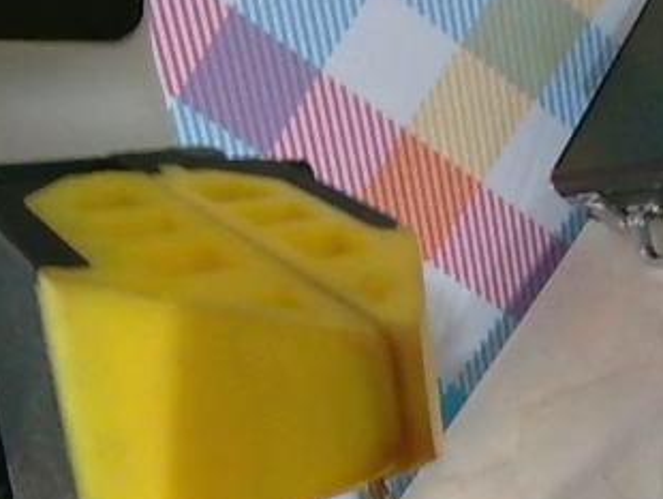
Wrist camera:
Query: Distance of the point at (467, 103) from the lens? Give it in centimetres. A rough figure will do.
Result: Estimated at 76 cm.
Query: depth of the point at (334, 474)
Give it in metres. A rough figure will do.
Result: About 0.08 m.
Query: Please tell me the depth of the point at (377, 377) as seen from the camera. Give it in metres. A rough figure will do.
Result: 0.08 m.
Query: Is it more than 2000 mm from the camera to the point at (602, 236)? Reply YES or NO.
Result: NO.
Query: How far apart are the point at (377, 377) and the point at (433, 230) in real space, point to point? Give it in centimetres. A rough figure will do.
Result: Approximately 70 cm.
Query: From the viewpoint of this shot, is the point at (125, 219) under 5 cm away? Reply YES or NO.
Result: NO.
